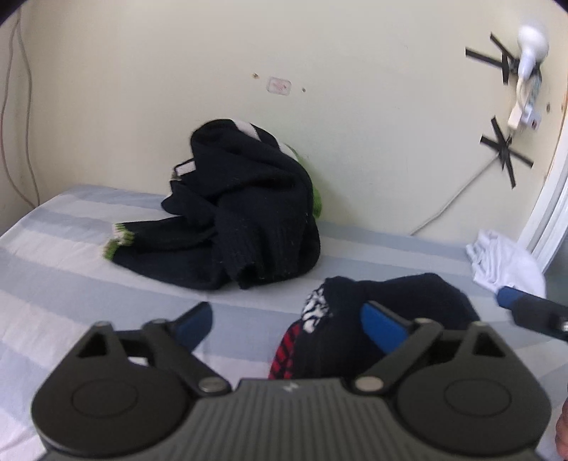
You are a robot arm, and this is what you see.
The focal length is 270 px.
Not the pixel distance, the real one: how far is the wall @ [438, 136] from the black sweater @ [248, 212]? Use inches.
Just about 15.1 inches.
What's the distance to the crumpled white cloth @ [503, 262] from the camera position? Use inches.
16.1 inches or so.
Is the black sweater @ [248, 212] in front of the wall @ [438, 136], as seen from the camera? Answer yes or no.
yes
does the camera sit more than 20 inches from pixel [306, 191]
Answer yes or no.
no
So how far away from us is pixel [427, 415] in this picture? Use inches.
Roughly 1.7 inches from the viewpoint.
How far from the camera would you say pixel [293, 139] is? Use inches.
Roughly 16.4 inches from the viewpoint.
